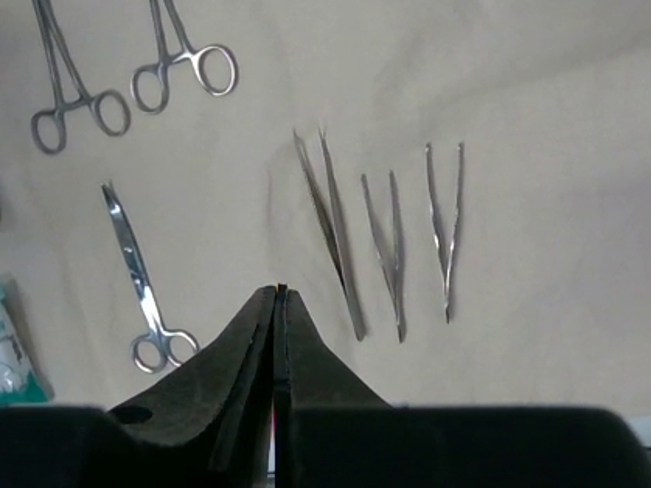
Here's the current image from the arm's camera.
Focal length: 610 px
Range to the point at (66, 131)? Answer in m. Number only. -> 0.387
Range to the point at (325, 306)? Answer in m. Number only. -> 0.375
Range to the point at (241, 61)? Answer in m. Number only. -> 0.343
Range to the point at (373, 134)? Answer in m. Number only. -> 0.336
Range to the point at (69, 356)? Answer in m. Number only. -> 0.442
